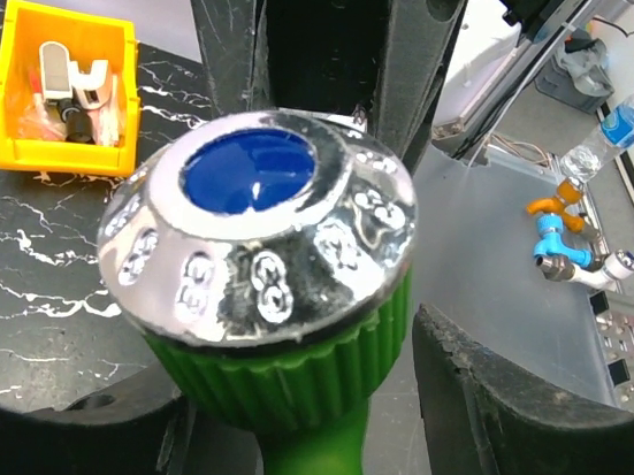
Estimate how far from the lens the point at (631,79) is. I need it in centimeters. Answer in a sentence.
From the viewpoint of this photo, the point at (631,79) is 268.5 centimeters away.
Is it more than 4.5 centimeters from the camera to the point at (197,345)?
Yes
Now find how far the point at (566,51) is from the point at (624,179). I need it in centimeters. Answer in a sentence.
The segment joining the point at (624,179) and the point at (566,51) has a length of 83.2 centimeters.
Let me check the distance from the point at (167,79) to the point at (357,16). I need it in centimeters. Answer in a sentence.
A string stretched from the point at (167,79) to the point at (357,16) would measure 58.1 centimeters.
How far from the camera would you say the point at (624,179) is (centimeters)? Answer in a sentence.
The distance from the camera to the point at (624,179) is 251.2 centimeters.
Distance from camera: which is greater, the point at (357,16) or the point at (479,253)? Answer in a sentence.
Comparing how far the point at (357,16) and the point at (479,253) are from the camera, the farther is the point at (479,253).
